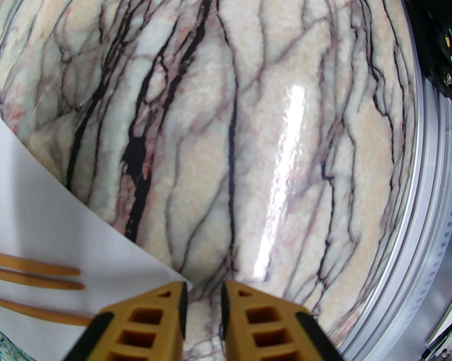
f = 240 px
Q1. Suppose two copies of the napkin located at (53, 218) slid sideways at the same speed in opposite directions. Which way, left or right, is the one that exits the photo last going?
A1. right

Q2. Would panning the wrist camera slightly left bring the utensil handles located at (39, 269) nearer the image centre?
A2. yes

